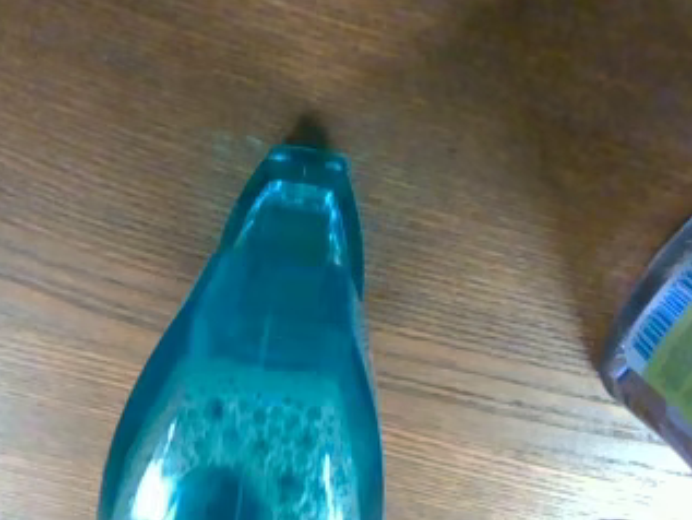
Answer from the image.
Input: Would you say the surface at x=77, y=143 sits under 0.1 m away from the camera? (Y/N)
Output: N
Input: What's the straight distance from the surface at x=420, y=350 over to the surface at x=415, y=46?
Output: 0.091 m
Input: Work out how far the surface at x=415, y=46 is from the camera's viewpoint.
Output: 0.198 m
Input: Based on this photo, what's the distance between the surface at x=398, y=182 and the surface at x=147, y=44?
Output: 0.080 m
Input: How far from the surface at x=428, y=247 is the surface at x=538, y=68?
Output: 0.058 m
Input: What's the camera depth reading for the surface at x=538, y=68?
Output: 0.200 m
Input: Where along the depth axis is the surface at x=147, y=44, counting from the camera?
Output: 0.197 m
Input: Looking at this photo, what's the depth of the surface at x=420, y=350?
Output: 0.226 m
